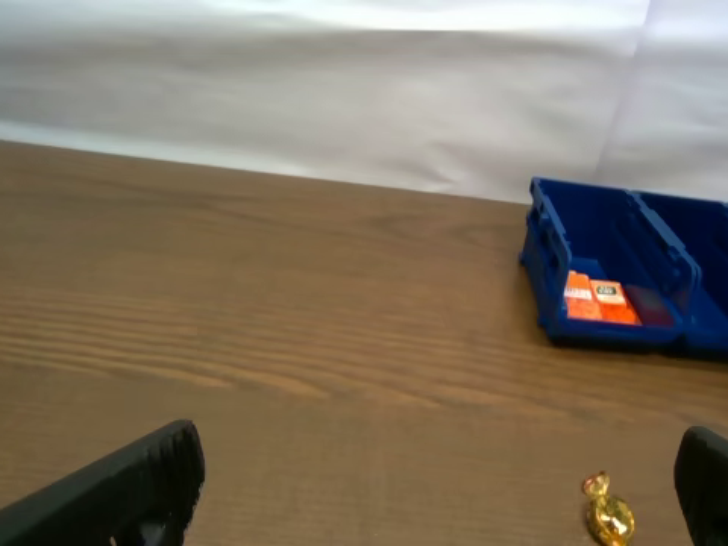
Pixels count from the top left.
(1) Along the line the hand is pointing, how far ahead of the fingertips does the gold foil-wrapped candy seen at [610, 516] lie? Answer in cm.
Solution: 11.2 cm.
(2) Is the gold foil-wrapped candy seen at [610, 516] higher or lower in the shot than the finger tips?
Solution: Lower.
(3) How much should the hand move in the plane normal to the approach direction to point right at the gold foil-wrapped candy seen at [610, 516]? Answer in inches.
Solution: Right: 3.5 in / down: 6.3 in.
